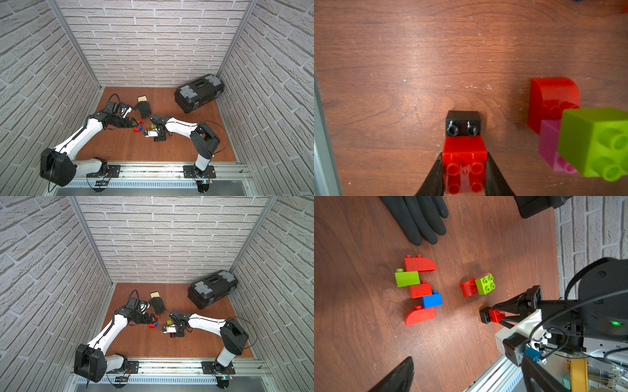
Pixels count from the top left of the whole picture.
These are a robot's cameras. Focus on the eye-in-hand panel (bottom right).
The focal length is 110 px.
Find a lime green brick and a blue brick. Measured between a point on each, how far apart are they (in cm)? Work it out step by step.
Lime green brick: at (407, 278), depth: about 16.7 cm
Blue brick: at (432, 300), depth: about 18.8 cm
Gap across the image: about 4.4 cm
Depth gap = 18.8 - 16.7 = 2.1 cm
Total distance = sqrt(gap across the image^2 + depth gap^2) = sqrt(4.4^2 + 2.1^2) = 4.9 cm
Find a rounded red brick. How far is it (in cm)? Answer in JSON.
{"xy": [419, 264], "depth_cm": 17.6}
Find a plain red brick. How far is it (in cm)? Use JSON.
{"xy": [420, 290], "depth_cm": 17.8}
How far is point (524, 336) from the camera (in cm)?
16.1
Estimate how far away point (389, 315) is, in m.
0.182
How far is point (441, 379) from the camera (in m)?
0.241
